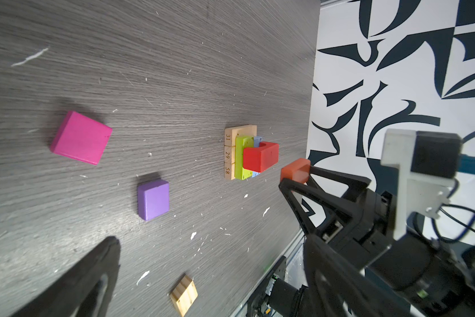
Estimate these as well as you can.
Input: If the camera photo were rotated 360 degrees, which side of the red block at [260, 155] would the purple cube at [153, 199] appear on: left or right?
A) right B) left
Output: B) left
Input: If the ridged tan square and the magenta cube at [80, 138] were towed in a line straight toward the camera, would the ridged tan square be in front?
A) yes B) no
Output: B) no
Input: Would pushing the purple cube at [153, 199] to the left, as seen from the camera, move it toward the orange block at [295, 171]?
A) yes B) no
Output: B) no
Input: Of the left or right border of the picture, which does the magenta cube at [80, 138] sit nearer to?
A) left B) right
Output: A) left
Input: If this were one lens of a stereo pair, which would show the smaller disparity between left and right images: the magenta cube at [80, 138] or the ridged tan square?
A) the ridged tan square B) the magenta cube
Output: A) the ridged tan square
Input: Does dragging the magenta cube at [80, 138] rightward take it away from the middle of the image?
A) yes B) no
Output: B) no
